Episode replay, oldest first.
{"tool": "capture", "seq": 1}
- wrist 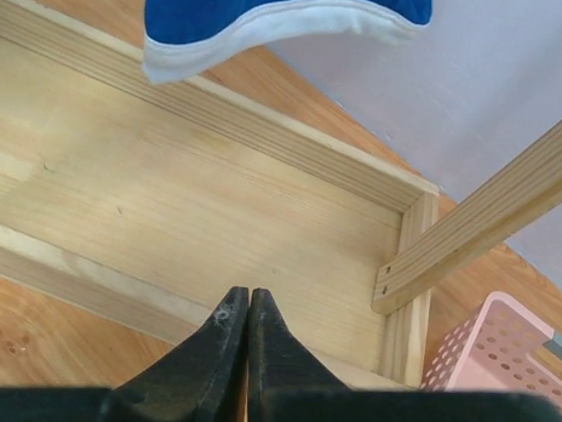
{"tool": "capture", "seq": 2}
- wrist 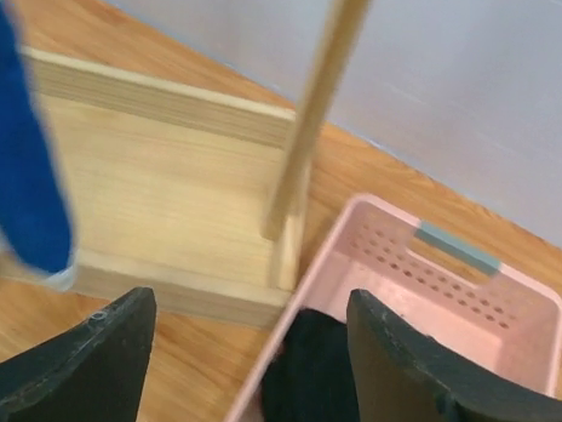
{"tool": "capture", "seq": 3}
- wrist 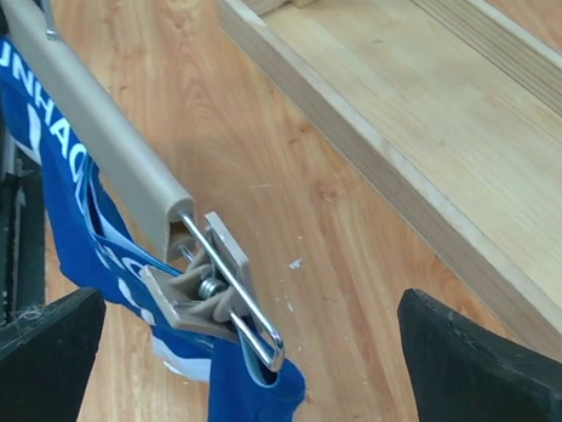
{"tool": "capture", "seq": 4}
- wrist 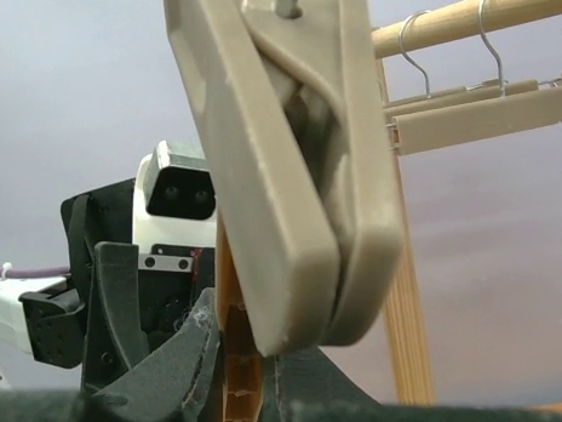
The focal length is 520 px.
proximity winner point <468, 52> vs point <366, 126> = point <366, 126>
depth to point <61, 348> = 39.1 centimeters
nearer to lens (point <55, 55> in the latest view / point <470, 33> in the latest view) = point <470, 33> in the latest view
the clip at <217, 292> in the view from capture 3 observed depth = 15.1 centimeters
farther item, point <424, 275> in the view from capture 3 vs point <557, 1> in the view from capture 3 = point <557, 1> in the view from capture 3
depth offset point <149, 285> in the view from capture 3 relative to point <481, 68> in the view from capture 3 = -45.9 centimeters
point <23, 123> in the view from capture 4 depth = 73.8 centimeters
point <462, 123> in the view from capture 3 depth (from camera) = 55.7 centimeters
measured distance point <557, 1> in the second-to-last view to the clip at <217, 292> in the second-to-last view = 70.1 centimeters
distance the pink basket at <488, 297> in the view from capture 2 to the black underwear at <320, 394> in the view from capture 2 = 21.7 centimeters
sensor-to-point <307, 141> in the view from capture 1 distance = 51.4 centimeters
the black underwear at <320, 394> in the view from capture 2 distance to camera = 35.3 centimeters
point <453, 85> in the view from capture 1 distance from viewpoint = 53.4 centimeters
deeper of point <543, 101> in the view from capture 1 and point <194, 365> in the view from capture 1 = point <543, 101> in the view from capture 1
